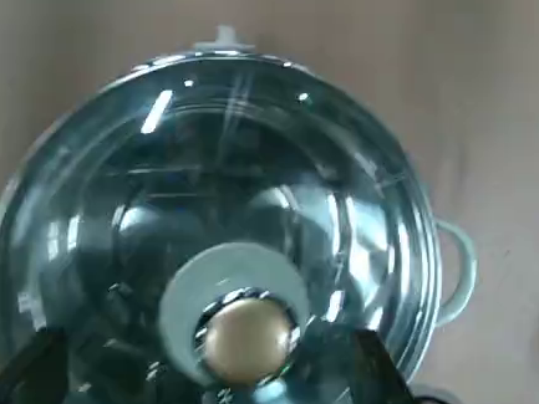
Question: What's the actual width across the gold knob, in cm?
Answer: I'd estimate 3.6 centimeters.

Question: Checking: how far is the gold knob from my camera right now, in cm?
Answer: The depth is 19.6 centimeters.

